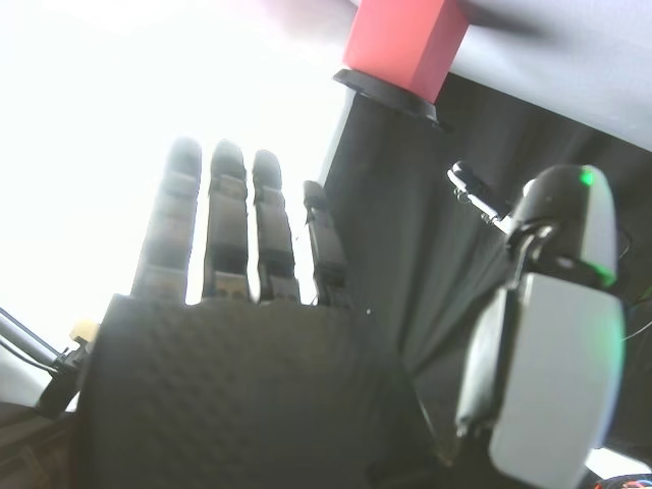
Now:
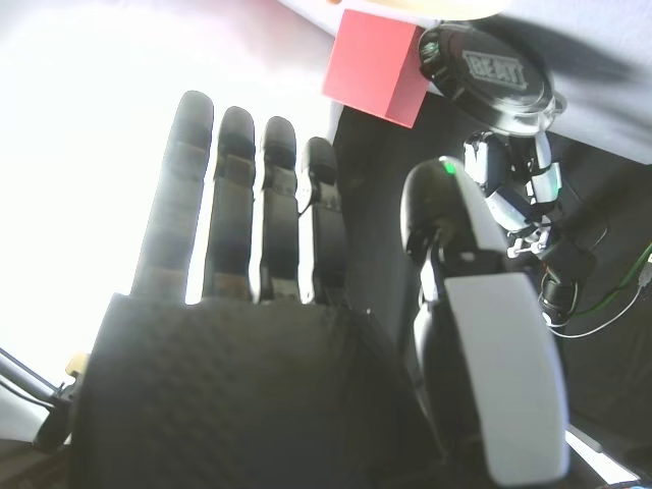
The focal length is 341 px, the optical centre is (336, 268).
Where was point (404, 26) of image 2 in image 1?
out of view
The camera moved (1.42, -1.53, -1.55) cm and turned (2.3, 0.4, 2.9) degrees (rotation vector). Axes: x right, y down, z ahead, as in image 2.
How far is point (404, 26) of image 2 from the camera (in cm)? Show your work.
Match in image 1: out of view, so can't triangulate
Estimated depth ≈ 43.4 cm
